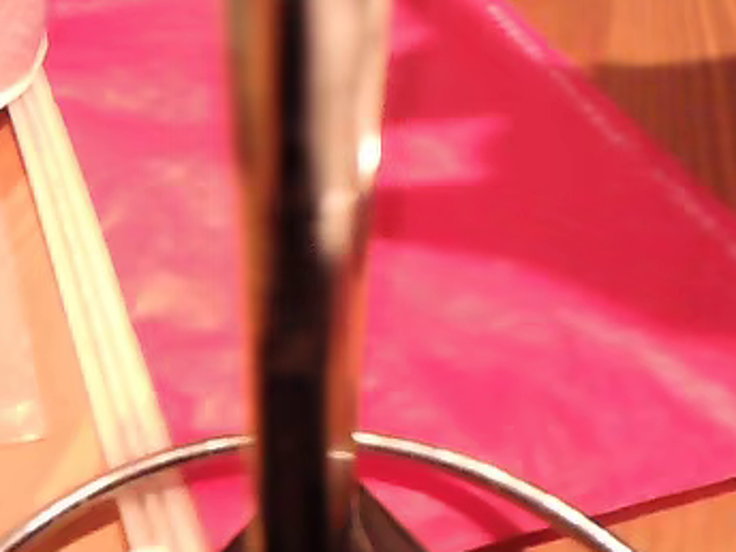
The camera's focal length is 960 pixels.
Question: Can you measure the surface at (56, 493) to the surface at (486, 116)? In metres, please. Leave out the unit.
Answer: 0.167

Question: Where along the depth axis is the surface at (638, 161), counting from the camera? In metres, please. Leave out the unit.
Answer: 0.274

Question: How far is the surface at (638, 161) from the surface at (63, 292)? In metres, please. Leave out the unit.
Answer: 0.160

